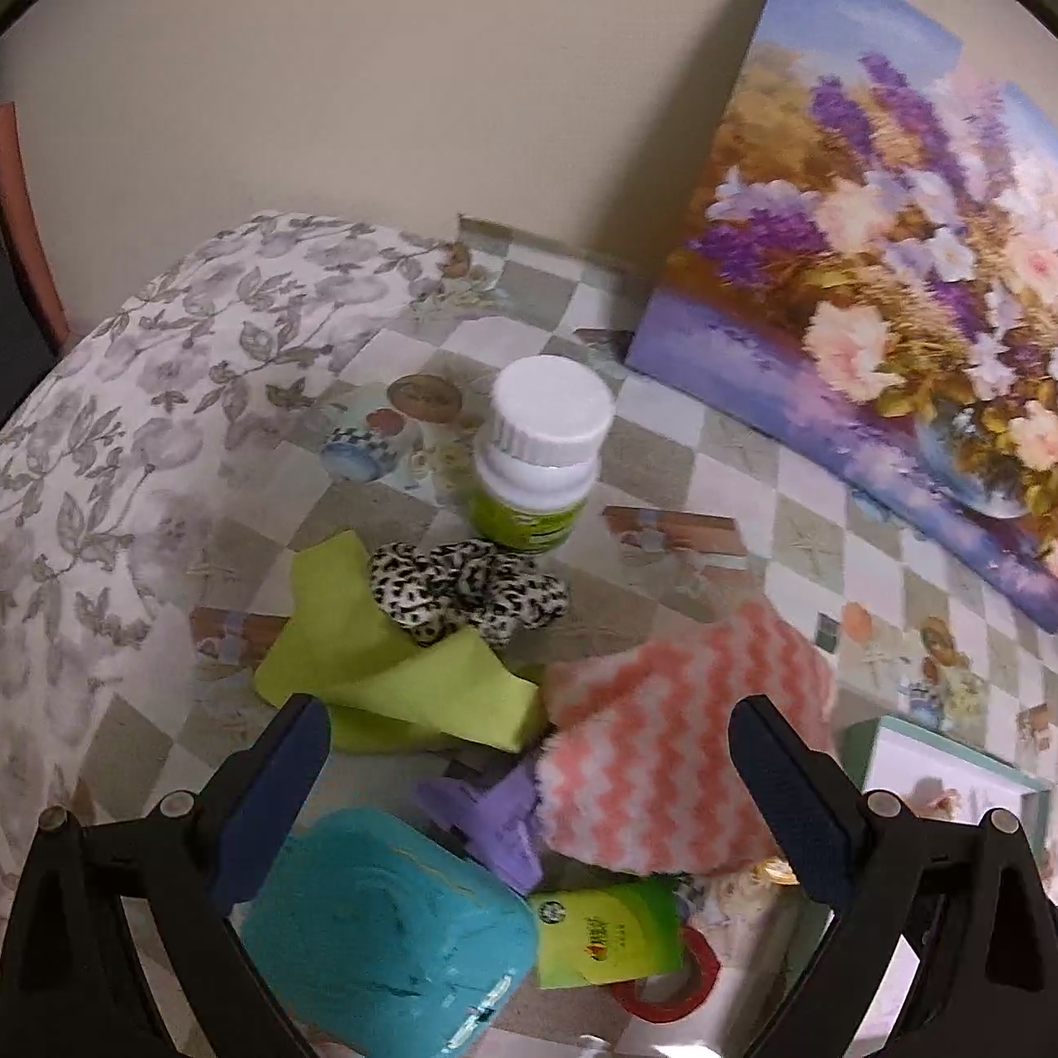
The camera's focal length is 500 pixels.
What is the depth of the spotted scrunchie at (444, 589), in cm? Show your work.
Physical size ≈ 8.5 cm
Edges: (372, 593), (566, 593)
Apparent size = 566 − 372 = 194 px
Depth = focal length × physical size / apparent size = 500 × 8.5 / 194 = 21.9 cm
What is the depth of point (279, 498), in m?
0.264
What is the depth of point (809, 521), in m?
0.318
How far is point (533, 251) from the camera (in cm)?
35.7
